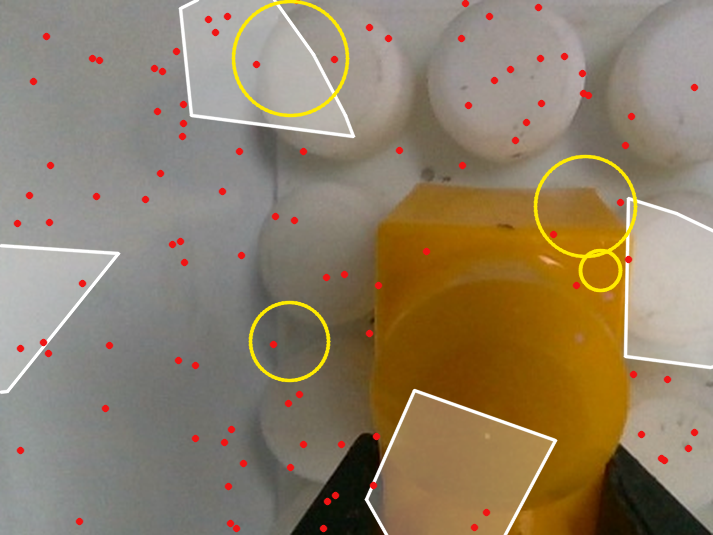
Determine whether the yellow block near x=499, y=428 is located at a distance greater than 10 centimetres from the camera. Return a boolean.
false
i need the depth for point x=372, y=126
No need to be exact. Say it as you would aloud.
thirteen centimetres
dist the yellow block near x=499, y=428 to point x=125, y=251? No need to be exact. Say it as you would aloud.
thirteen centimetres
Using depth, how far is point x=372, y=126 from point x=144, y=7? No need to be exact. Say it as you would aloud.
seven centimetres
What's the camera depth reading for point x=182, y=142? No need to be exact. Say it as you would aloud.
seventeen centimetres
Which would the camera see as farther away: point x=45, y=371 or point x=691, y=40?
point x=45, y=371
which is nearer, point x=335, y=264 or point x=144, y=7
point x=335, y=264
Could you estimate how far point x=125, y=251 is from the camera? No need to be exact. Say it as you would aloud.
seventeen centimetres
